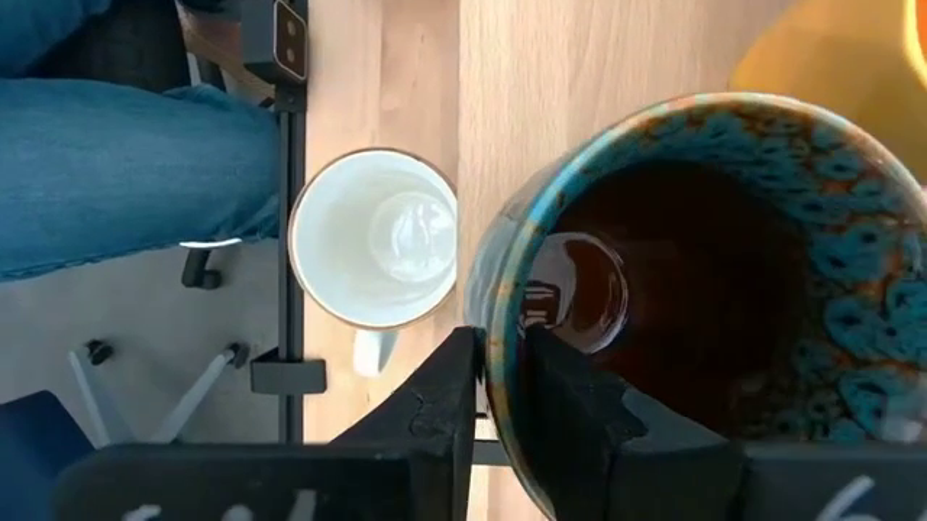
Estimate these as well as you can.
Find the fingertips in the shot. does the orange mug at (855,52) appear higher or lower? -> In the shot, the orange mug at (855,52) appears higher than the fingertips.
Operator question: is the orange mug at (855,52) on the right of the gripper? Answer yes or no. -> yes
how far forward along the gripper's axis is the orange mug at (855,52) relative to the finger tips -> Roughly 3.8 cm ahead of the tips.
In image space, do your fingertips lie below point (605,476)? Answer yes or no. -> No.
